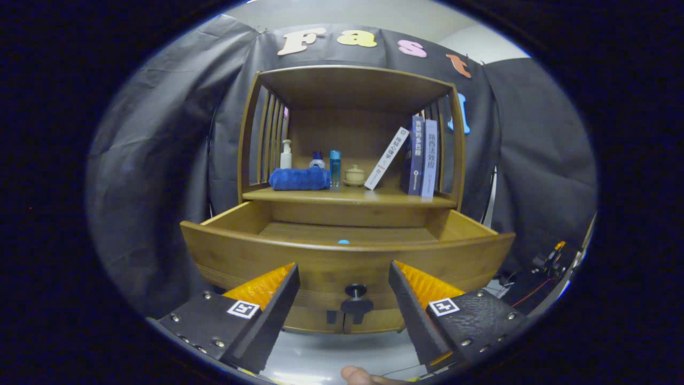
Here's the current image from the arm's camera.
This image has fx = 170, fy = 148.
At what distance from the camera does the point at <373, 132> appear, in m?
Approximately 0.684 metres
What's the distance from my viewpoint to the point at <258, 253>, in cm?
Approximately 17.2 centimetres
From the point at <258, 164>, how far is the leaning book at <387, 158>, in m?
Approximately 0.393 metres
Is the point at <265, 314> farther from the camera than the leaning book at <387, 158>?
No
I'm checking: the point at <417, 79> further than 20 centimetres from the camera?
Yes
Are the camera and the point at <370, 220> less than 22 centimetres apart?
No
